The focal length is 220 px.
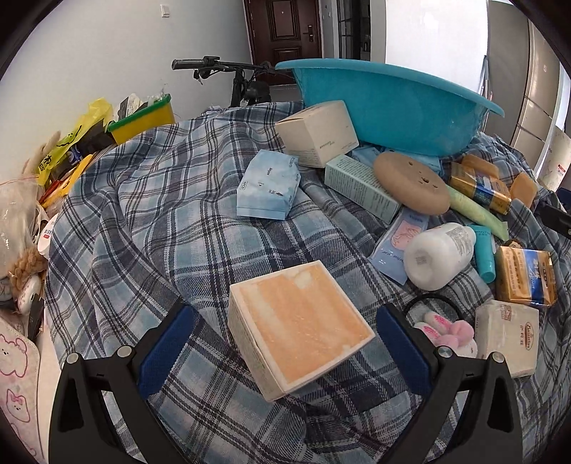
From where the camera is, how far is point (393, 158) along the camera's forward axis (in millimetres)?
175

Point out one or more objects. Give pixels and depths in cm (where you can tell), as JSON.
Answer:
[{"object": "cream box", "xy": [316, 134], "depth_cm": 18.9}, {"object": "blue tissue pack", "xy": [268, 189], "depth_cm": 17.3}, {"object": "pink bunny hair tie", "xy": [446, 328]}]

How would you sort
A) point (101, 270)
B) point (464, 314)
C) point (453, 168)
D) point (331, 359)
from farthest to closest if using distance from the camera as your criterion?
point (453, 168) → point (101, 270) → point (464, 314) → point (331, 359)

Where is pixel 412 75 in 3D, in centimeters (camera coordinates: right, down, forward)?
(10.2, -13.3, 11.6)

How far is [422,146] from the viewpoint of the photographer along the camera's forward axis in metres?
0.197

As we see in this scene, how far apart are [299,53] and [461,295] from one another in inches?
165.22

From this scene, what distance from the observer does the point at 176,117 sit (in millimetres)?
949

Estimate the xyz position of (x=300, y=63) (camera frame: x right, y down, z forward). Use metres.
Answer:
(0.015, -0.178, 0.167)

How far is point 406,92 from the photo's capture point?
0.143m

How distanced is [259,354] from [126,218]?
21.7cm

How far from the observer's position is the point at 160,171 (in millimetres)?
253

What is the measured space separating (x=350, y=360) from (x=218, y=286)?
0.097m

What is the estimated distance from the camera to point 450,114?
0.471 ft

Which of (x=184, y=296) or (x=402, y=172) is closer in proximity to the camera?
(x=184, y=296)

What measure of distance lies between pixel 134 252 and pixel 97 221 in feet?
0.329

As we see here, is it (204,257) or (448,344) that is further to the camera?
(204,257)

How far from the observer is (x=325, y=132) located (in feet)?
0.635

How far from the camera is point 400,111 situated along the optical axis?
16.7 cm
